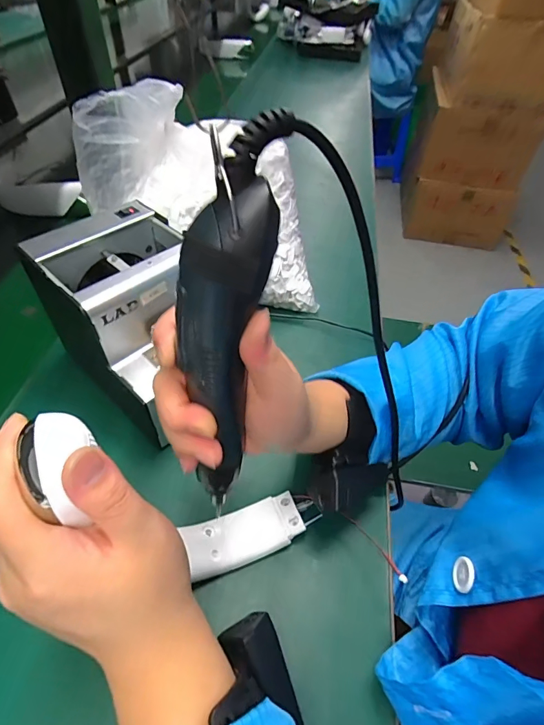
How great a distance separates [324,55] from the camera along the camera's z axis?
4.731ft

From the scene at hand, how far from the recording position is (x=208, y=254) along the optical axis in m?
0.170

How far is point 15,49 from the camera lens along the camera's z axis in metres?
1.402

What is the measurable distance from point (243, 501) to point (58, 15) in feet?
1.602

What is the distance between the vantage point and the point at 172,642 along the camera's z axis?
194 millimetres

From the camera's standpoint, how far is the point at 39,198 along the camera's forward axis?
0.658m

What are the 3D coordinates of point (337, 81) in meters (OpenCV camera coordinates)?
(0.239, -1.023, 1.443)

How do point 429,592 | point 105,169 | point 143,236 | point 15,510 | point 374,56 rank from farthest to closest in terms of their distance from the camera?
point 374,56 → point 105,169 → point 143,236 → point 429,592 → point 15,510

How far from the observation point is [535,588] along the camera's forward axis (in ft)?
0.662

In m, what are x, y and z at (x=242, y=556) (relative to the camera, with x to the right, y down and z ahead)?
(-0.023, 0.153, 0.312)

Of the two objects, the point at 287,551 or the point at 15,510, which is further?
the point at 287,551

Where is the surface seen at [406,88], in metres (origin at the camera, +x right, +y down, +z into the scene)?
(0.763, -1.554, 2.249)

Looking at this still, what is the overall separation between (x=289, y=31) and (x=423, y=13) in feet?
2.360

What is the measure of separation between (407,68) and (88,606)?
2.703 meters

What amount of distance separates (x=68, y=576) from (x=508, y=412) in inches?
12.68

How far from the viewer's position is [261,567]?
323 millimetres

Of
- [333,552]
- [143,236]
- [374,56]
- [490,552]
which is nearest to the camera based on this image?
[490,552]

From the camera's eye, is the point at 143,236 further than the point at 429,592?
Yes

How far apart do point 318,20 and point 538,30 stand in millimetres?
786

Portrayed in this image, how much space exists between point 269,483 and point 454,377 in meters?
0.184

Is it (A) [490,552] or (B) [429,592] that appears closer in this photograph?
(A) [490,552]

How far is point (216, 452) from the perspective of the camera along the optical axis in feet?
0.747

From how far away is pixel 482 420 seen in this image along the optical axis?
35.2 centimetres
